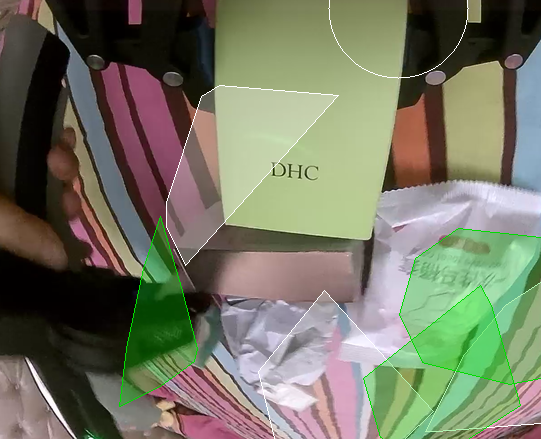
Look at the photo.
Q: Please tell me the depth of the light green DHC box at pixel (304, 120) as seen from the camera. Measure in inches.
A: 2.8 inches.
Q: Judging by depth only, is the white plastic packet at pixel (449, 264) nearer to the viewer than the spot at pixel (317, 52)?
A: No.
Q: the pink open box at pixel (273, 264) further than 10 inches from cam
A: No.
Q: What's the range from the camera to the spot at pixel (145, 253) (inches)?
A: 8.9 inches.
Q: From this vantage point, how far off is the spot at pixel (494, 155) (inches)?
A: 3.7 inches.
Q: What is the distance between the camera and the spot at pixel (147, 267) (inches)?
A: 9.4 inches.
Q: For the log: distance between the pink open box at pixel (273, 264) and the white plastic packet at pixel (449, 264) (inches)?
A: 2.9 inches.
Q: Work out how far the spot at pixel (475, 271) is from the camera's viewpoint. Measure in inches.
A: 3.7 inches.
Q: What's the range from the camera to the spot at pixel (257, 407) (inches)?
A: 16.3 inches.
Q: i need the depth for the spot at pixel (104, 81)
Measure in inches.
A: 5.6 inches.
